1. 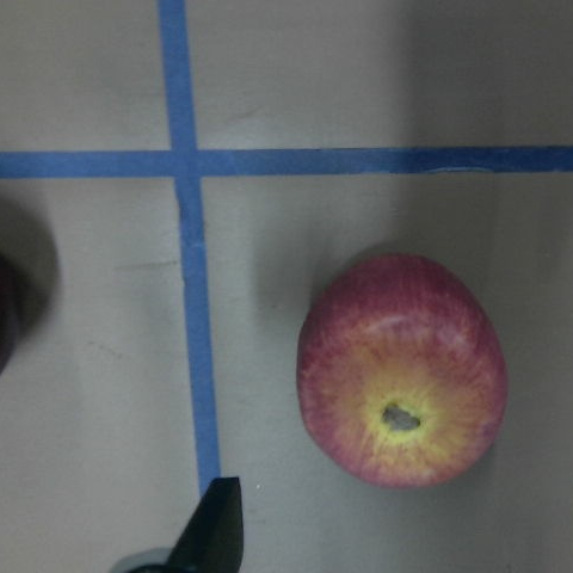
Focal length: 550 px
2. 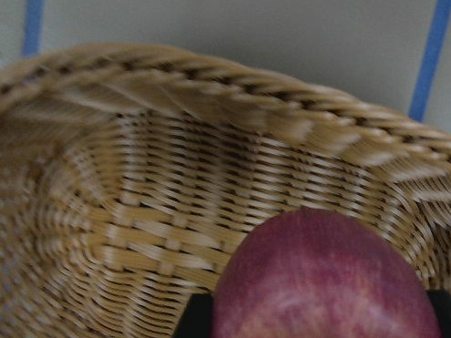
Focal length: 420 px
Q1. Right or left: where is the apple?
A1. right

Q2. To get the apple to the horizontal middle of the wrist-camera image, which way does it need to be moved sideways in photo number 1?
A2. left

